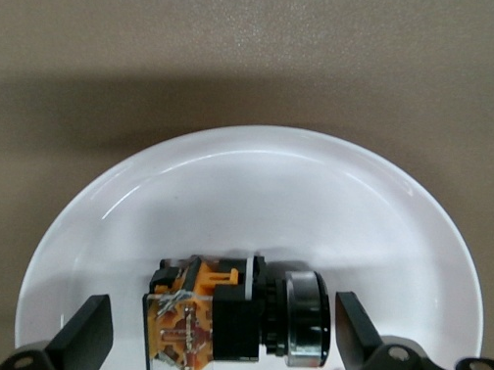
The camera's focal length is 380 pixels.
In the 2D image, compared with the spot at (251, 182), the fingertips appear lower.
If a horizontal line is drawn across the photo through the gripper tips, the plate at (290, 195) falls above it.
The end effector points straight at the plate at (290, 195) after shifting 1.1 inches right and 1.9 inches up.
